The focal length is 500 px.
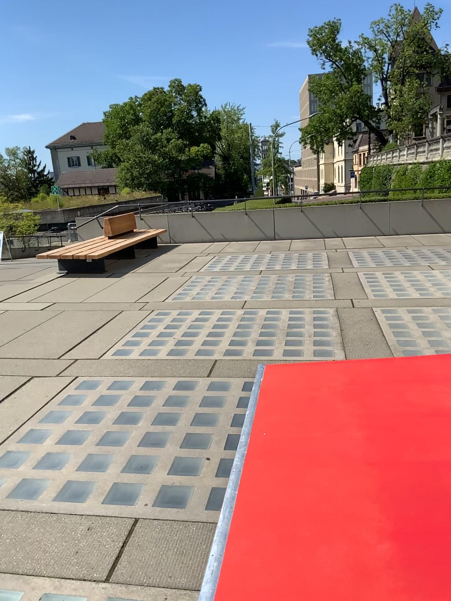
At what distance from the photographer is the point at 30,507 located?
242cm

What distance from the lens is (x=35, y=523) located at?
2.35 metres

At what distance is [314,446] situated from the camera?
276 centimetres

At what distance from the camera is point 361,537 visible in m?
2.05

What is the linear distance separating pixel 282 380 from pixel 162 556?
184 centimetres

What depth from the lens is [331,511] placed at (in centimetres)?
222

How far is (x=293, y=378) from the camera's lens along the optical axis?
3787 mm

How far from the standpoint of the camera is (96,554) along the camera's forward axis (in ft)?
7.19

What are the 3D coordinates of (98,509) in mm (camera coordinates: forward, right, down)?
(2391, -602, 1032)

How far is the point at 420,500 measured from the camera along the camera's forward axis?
222cm

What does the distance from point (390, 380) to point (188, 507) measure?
1727 millimetres

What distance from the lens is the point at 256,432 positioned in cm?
303

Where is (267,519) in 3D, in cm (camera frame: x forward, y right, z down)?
(223, 19, 100)

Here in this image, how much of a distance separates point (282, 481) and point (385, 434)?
693mm

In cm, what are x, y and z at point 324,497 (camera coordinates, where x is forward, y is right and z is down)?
(232, 46, 95)
